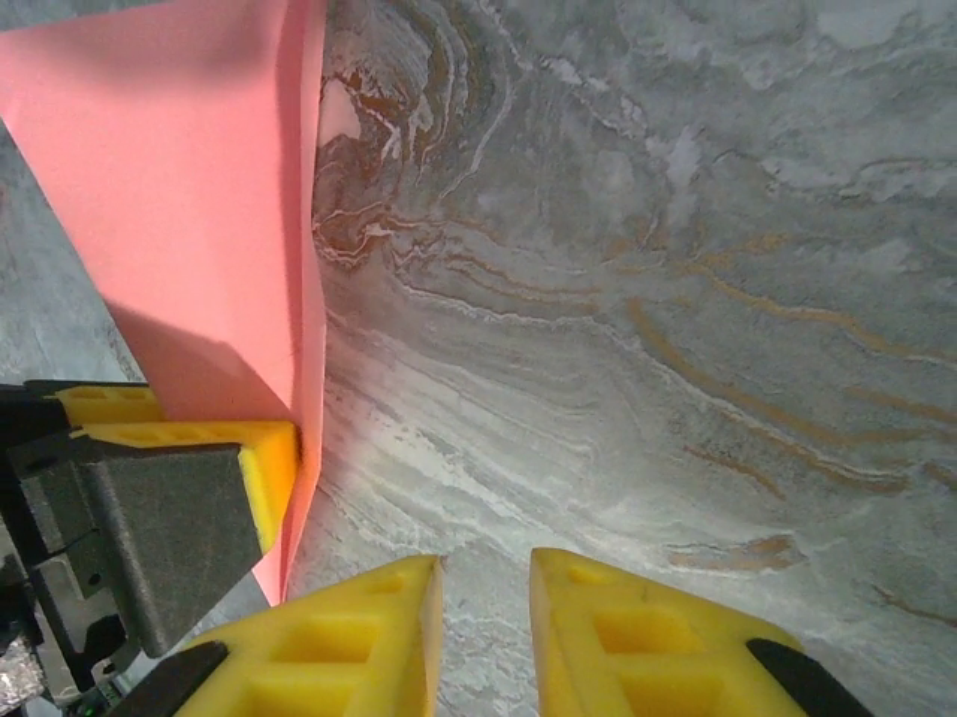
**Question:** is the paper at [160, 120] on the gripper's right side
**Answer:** No.

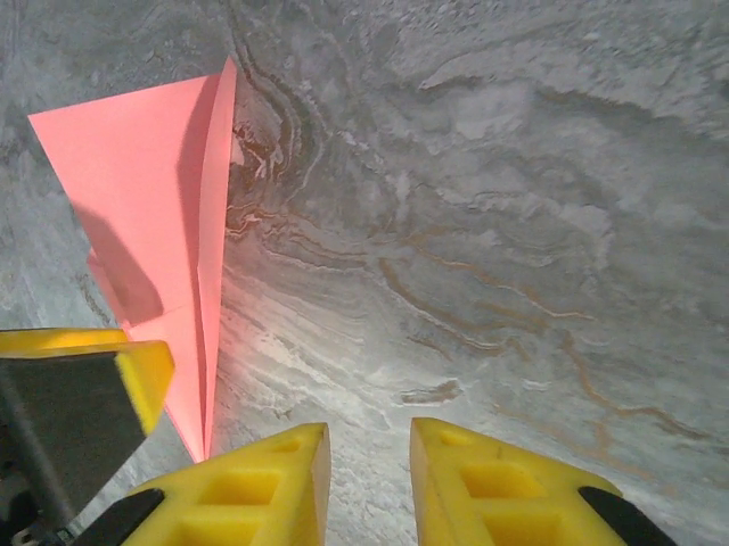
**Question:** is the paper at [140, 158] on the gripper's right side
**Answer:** No.

